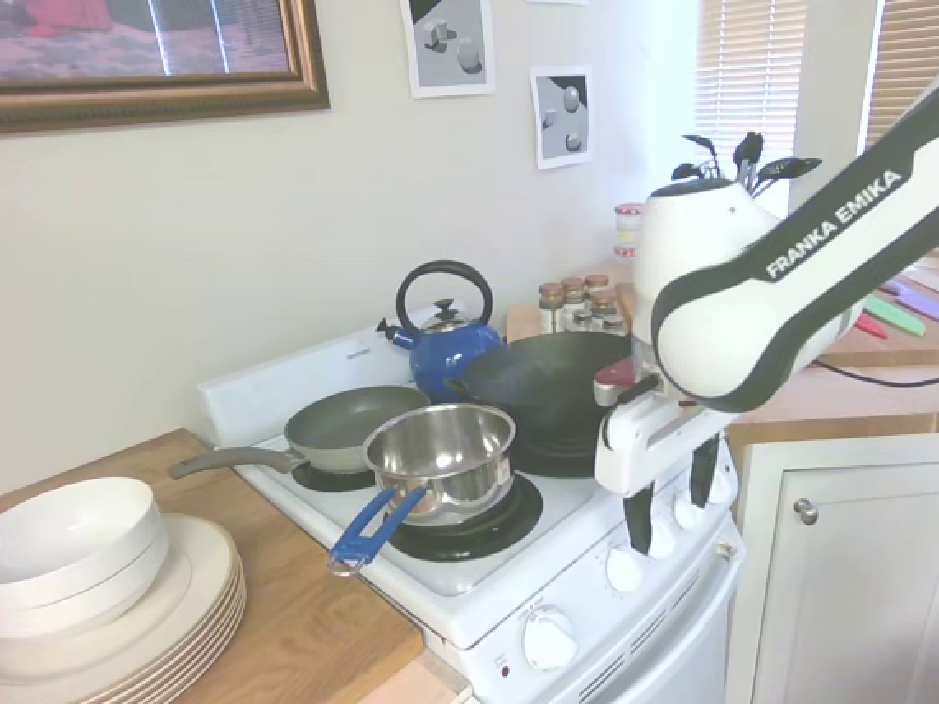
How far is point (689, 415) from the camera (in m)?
0.606
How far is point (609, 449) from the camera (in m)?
0.563
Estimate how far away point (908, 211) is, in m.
0.330
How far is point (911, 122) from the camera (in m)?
0.323
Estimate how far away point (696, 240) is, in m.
0.503
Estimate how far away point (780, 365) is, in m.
0.400
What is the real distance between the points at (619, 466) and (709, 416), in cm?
12.6
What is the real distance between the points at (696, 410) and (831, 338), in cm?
17.4
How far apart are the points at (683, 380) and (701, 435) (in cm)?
21.0
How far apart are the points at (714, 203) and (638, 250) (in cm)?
7.5
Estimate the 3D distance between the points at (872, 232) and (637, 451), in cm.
27.5
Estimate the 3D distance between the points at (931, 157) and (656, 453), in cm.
33.1
